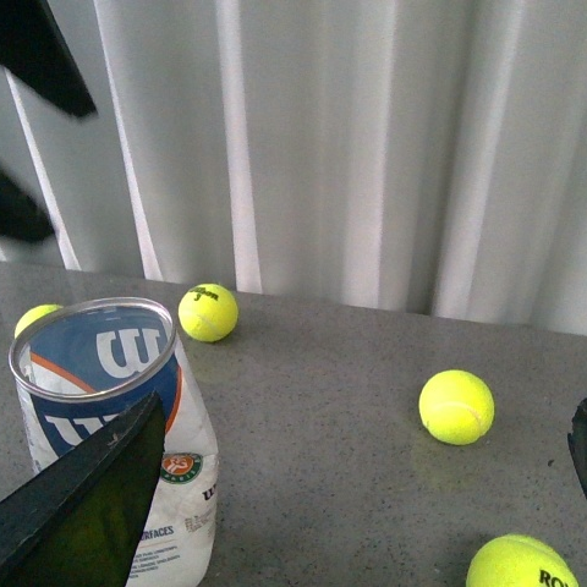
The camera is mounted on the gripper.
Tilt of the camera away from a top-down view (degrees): 60
